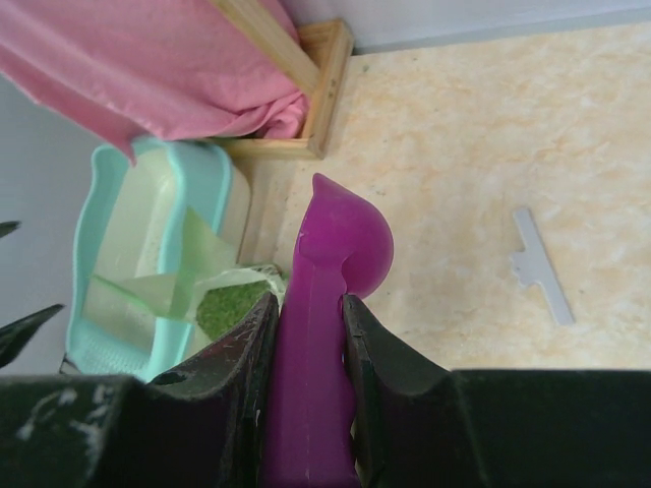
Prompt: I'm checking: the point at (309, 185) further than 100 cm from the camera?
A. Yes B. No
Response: B

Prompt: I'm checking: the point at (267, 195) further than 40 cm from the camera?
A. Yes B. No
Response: A

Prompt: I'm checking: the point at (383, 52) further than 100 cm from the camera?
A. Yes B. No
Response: B

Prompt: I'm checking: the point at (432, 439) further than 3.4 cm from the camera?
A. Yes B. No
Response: A

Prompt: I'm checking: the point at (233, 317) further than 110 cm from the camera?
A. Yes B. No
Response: B

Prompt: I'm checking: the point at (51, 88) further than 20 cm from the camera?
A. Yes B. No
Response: A

